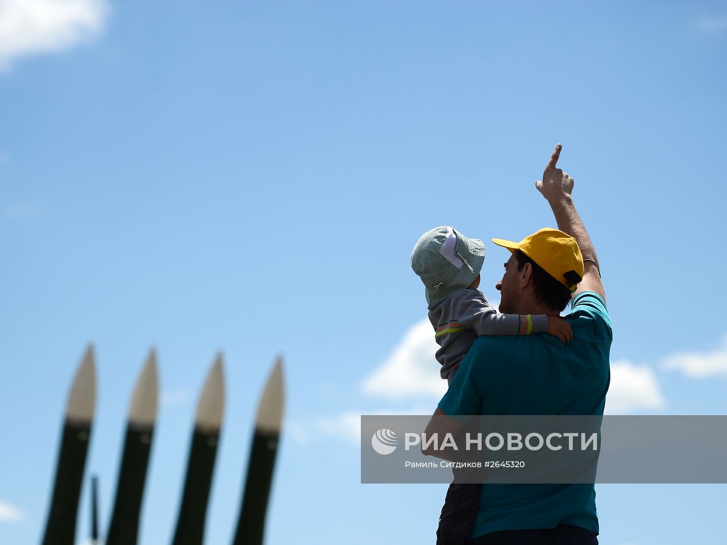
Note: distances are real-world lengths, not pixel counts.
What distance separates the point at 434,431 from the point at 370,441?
1311mm

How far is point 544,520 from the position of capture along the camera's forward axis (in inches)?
194

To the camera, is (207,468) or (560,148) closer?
(207,468)

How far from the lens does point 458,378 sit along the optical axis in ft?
17.2

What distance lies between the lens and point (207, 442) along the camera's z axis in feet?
13.0

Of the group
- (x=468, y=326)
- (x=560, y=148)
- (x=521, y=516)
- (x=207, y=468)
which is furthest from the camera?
(x=560, y=148)

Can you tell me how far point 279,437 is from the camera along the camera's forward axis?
157 inches

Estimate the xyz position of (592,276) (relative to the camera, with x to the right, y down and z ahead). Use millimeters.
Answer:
(1631, 31, 6239)

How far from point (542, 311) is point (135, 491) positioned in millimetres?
2884

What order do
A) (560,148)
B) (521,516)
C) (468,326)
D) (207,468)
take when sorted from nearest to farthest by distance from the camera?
(207,468) < (521,516) < (468,326) < (560,148)

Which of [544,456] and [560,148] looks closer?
[544,456]

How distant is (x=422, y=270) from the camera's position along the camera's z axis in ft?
20.7

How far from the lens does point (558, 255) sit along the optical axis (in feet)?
18.3

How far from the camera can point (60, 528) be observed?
4.09m

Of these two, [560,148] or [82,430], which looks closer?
[82,430]

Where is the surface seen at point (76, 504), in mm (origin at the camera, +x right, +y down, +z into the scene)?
(-1353, 1092, 4125)

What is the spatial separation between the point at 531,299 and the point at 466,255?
760 mm

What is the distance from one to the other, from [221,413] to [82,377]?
2.19ft

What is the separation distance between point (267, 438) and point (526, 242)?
97.2 inches

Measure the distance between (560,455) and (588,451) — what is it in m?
0.20

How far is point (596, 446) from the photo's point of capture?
17.5ft

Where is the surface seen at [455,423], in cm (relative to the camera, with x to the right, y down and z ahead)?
(54, 89, 518)

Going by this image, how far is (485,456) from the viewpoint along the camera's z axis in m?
5.22
